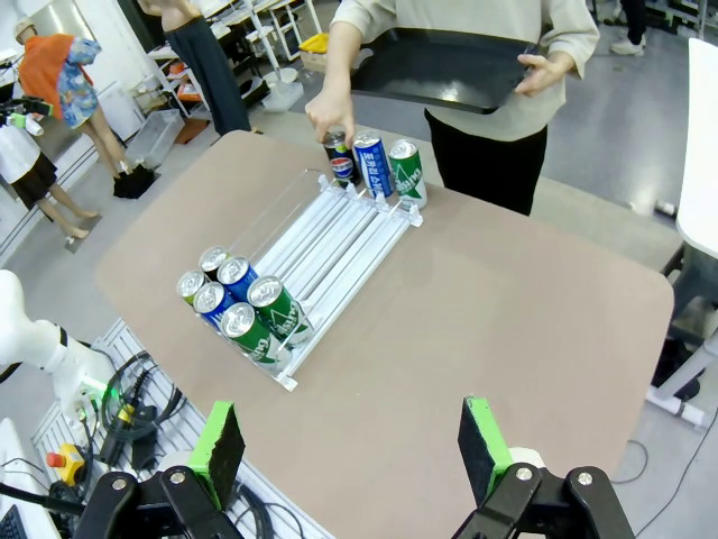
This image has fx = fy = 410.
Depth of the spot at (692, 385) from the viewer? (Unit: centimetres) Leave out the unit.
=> 110
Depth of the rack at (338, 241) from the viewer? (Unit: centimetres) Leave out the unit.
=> 75
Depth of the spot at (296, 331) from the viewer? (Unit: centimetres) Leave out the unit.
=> 60
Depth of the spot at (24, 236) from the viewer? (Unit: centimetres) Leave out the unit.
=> 323
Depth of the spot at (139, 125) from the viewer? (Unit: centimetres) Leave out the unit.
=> 345
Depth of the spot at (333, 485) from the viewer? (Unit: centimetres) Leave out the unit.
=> 51
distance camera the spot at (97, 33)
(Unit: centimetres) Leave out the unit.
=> 278
